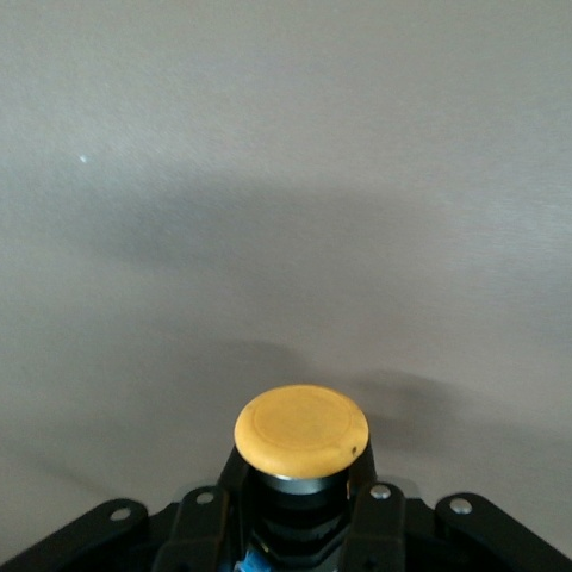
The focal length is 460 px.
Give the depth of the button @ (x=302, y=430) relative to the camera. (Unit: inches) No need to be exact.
5 in
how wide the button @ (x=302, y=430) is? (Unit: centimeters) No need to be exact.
4 cm
